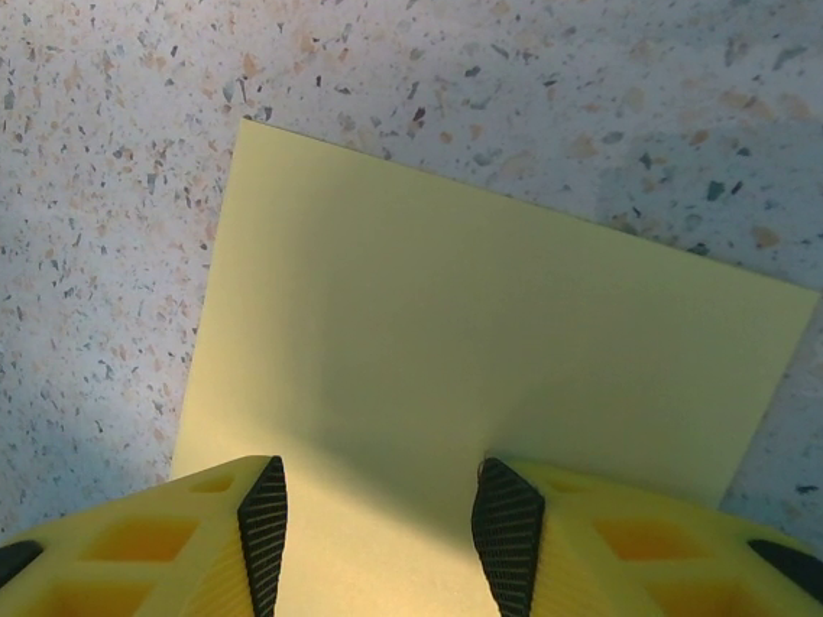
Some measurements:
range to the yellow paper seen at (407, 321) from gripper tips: 3 centimetres
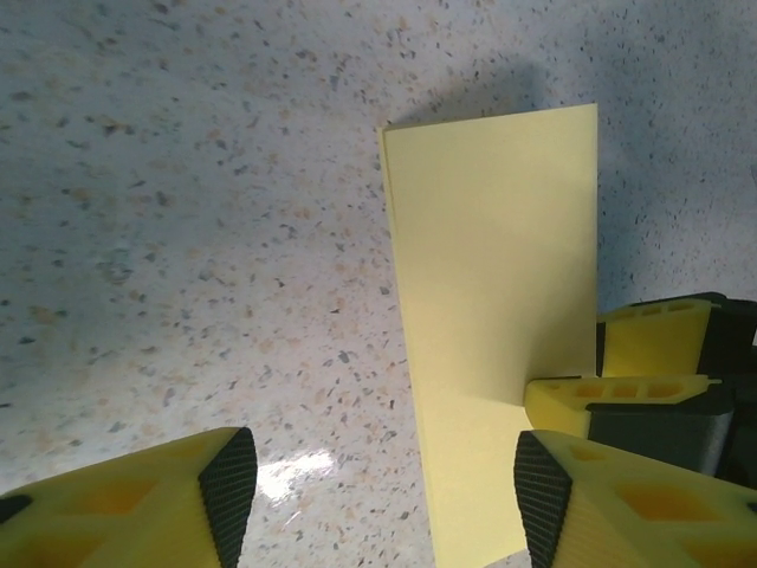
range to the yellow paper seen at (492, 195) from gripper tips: 11 centimetres
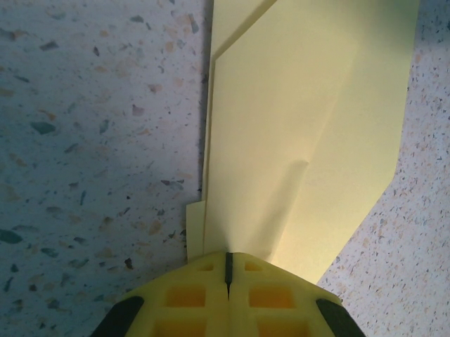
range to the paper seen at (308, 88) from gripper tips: 7 centimetres
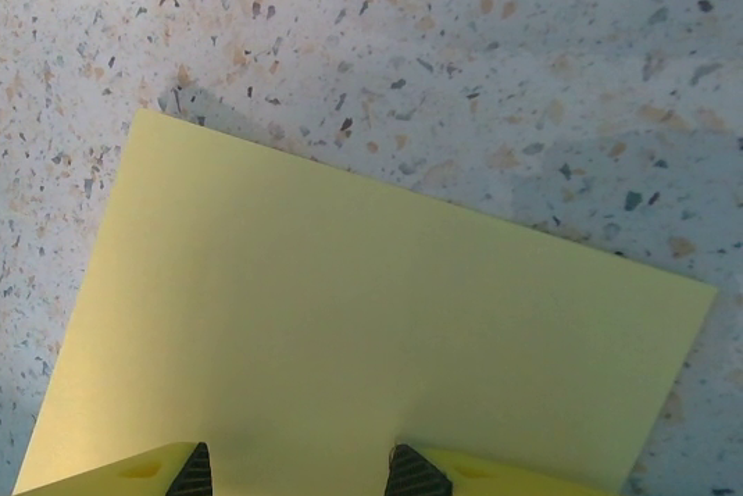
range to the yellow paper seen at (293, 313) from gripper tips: 3 centimetres
